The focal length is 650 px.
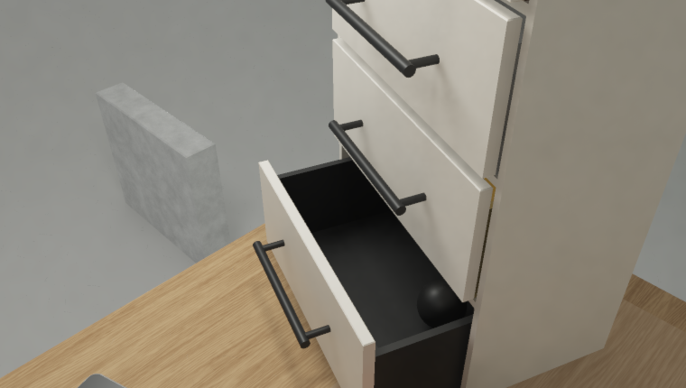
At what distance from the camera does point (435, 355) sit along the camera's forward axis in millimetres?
624

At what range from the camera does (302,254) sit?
691 mm

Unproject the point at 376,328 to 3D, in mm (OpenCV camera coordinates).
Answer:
(39, 155, 743)

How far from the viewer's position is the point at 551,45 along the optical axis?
0.435 meters

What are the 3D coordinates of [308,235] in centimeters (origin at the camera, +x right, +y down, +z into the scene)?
(-3.6, 4.3, 68.1)

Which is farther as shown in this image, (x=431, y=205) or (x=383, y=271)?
(x=383, y=271)

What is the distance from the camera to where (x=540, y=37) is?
1.399 ft

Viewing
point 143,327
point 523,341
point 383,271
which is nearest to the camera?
point 523,341

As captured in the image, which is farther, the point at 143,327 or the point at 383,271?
the point at 383,271

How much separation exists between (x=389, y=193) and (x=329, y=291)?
4.38 inches

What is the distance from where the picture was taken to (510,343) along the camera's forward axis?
2.102ft

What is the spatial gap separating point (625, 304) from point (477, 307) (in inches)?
11.75

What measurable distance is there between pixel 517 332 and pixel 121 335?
0.446 meters

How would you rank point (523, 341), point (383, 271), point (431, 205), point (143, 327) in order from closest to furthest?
point (431, 205) < point (523, 341) < point (143, 327) < point (383, 271)

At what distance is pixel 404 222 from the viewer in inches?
26.28

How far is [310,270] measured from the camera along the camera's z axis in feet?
2.214

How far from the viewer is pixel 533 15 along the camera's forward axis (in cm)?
41.6

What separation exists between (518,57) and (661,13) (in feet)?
0.361

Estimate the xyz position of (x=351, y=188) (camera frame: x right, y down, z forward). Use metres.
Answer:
(0.011, -0.008, 0.858)

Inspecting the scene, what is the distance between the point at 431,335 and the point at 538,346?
0.139m

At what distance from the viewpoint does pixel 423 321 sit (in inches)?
28.88

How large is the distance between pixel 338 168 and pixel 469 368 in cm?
31.0
